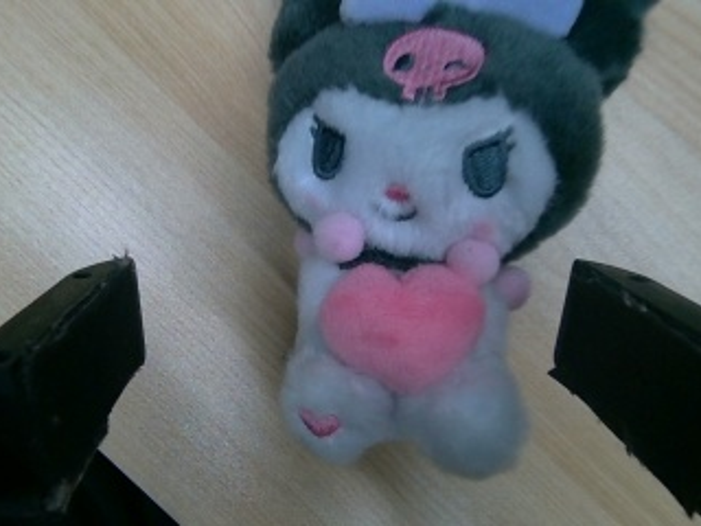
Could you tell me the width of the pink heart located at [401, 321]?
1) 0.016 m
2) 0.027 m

2

